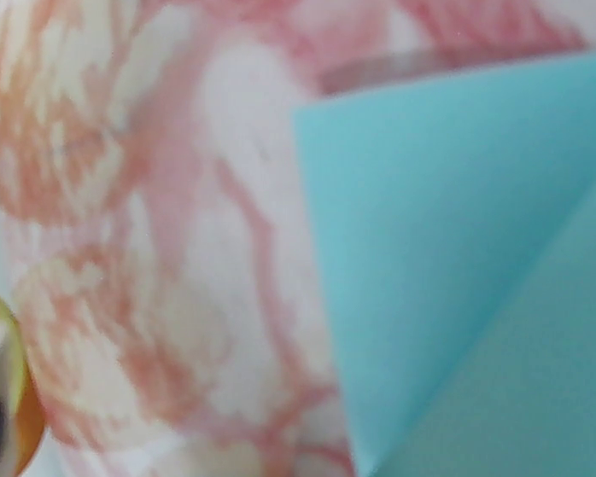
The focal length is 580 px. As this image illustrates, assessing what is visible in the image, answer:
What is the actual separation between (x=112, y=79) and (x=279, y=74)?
0.097 meters

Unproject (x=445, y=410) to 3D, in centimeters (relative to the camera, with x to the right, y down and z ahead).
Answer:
(2.3, 2.7, 8.5)

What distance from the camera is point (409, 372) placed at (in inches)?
3.83

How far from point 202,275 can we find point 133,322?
0.072m

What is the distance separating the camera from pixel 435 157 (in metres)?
0.084

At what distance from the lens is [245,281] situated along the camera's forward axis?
0.137 metres

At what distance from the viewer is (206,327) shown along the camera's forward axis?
160 millimetres

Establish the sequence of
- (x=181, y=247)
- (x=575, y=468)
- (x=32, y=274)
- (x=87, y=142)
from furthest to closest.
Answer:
(x=32, y=274) > (x=87, y=142) > (x=181, y=247) > (x=575, y=468)

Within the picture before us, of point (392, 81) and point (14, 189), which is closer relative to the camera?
point (392, 81)

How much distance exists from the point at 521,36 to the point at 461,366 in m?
0.049

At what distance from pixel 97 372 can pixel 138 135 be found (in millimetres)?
160

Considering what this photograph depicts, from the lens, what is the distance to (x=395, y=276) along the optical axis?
0.095m

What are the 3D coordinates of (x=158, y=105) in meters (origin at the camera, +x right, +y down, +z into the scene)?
(-0.040, -0.038, 0.157)

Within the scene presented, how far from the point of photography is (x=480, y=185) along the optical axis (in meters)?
0.079

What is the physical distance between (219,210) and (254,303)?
2.4 cm

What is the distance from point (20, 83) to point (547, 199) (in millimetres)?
335

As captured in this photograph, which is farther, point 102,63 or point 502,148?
point 102,63

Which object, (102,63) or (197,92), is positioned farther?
(102,63)

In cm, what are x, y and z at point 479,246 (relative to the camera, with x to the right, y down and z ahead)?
(2.7, 0.1, 8.1)

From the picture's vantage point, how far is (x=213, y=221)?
144mm

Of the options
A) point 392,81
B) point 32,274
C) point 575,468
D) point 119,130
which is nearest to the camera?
point 575,468

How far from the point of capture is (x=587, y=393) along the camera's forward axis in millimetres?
67

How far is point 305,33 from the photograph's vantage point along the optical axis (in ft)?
0.336
